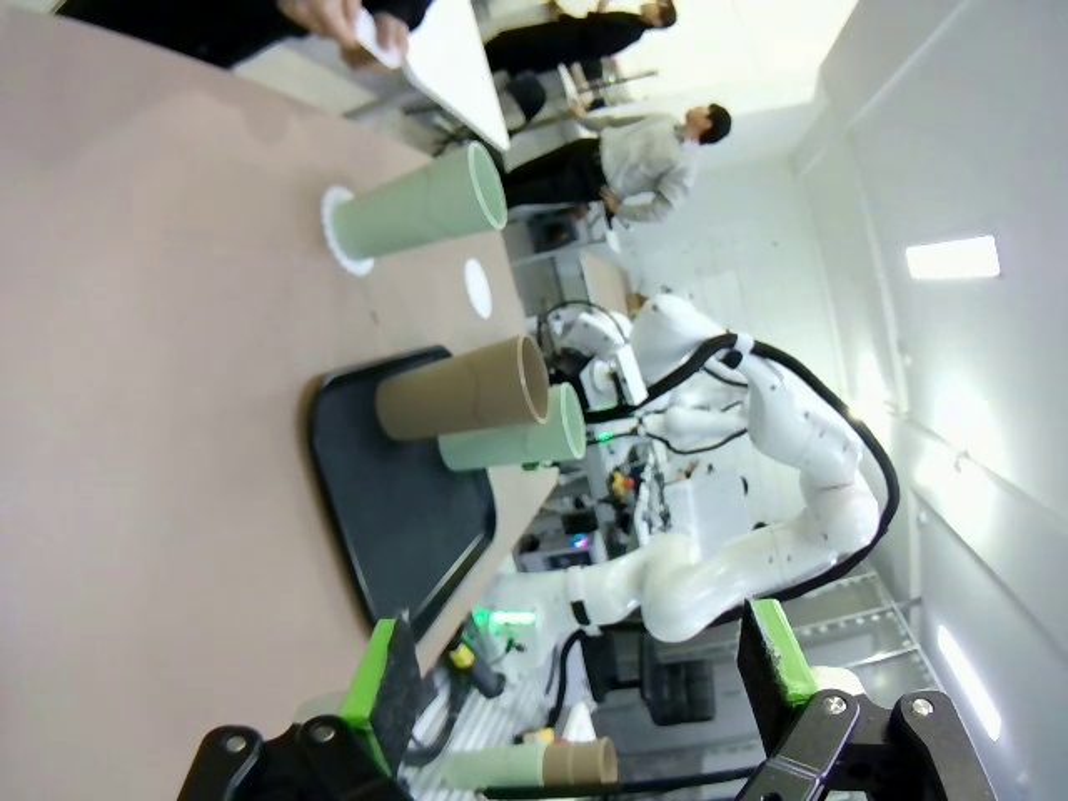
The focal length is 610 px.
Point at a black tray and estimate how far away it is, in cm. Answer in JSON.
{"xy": [387, 509], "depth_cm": 57.7}
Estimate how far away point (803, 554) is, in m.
0.94
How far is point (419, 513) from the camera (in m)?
0.64
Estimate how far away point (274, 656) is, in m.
0.39
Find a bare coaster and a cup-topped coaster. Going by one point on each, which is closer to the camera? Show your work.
Bare coaster: at (479, 289), depth ≈ 96.6 cm
Cup-topped coaster: at (331, 204), depth ≈ 57.3 cm
Compare the depths: 57.3 < 96.6
Answer: cup-topped coaster
